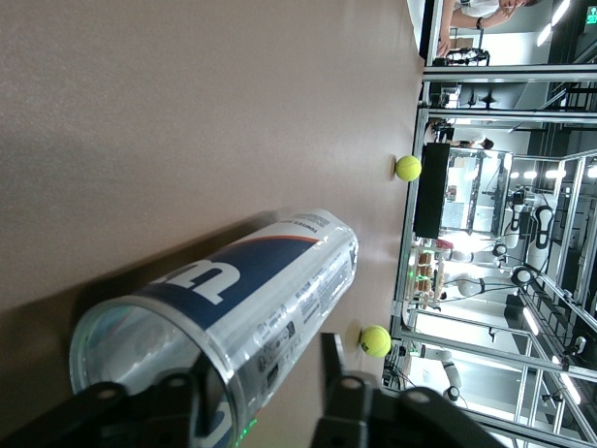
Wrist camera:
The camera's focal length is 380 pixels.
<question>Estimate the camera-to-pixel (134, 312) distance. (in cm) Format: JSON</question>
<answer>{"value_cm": 16.2}</answer>
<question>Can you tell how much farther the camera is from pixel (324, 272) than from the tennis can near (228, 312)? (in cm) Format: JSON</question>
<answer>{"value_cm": 7.9}</answer>
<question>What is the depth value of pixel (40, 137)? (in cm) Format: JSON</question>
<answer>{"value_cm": 12.5}</answer>
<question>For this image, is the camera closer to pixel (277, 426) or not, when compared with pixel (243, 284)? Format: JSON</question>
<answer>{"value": false}</answer>
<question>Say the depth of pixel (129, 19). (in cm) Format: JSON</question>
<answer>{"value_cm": 15.3}</answer>
